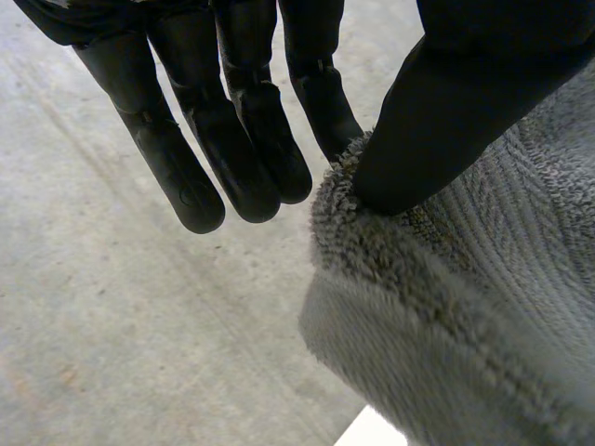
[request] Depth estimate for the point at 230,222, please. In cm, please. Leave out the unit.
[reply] 74.7
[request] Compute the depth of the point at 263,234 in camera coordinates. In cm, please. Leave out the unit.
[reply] 75.9
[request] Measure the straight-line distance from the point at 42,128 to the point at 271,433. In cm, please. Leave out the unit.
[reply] 71.9
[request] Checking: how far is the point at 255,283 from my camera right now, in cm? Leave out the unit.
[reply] 72.4
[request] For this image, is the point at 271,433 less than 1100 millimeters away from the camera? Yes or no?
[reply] yes
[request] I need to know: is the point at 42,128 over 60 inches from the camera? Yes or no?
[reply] no
